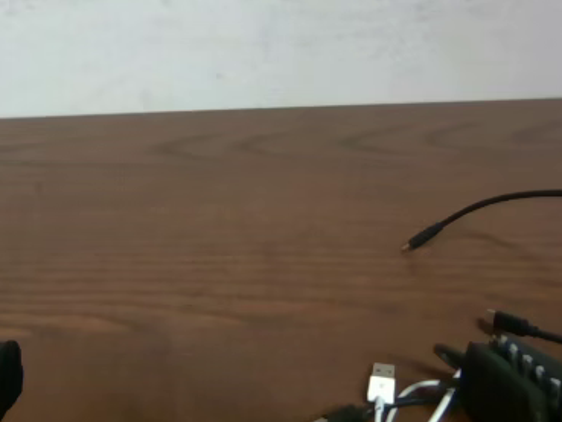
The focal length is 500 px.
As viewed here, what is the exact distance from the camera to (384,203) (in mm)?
440

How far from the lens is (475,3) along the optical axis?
1.855 ft

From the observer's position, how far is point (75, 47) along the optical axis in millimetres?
532

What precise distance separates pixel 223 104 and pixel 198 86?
0.037 m

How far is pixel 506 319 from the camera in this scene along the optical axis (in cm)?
32.1

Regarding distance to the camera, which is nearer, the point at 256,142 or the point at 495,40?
the point at 256,142

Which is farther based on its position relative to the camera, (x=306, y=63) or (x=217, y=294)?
(x=306, y=63)

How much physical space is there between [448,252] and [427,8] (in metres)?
0.314

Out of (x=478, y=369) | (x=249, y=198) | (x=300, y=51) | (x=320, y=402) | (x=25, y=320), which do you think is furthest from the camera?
(x=300, y=51)

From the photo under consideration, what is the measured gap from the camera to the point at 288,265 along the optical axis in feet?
1.211

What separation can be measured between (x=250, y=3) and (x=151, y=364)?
0.401 m

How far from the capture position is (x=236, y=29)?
1.788 feet

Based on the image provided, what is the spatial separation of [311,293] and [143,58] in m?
0.354

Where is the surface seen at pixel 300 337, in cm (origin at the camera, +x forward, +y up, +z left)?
(31.4, -7.8, -1.2)

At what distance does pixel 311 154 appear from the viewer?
50.8 cm

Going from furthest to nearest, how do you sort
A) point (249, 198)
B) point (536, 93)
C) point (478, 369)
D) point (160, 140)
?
point (536, 93) → point (160, 140) → point (249, 198) → point (478, 369)

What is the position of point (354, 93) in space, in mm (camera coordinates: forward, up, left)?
(604, 143, -88)

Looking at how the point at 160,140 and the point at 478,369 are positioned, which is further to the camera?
the point at 160,140

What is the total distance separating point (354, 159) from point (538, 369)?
432 millimetres

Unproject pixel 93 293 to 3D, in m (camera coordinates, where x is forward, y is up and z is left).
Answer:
(0.338, -0.057, 0.131)

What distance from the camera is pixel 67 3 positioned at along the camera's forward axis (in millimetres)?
506

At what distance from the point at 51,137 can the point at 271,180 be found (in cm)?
25.9

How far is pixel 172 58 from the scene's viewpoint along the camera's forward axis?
1.813 ft
